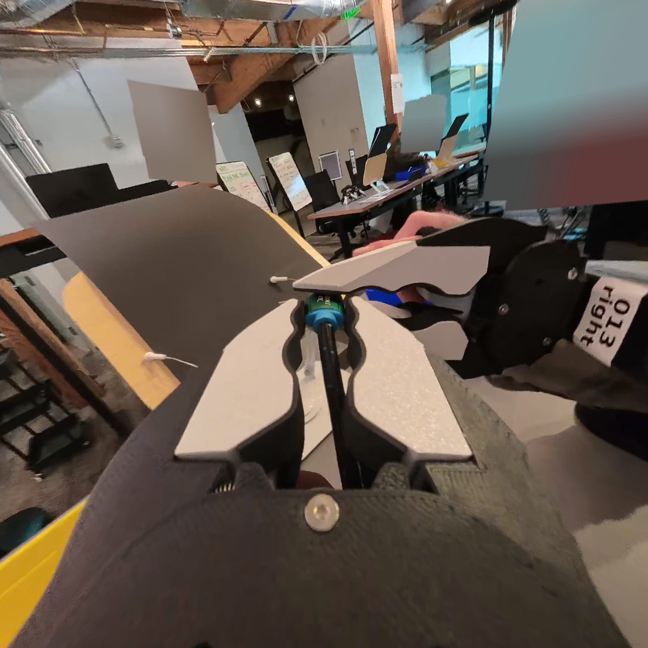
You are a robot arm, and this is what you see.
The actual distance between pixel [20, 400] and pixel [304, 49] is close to 5.88 m.
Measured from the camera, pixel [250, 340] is 0.10 m away.
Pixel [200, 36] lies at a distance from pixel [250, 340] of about 4.73 m.
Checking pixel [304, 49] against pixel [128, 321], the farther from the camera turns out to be pixel [304, 49].
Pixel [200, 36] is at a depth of 3.15 m.
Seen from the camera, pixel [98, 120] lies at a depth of 3.28 m.
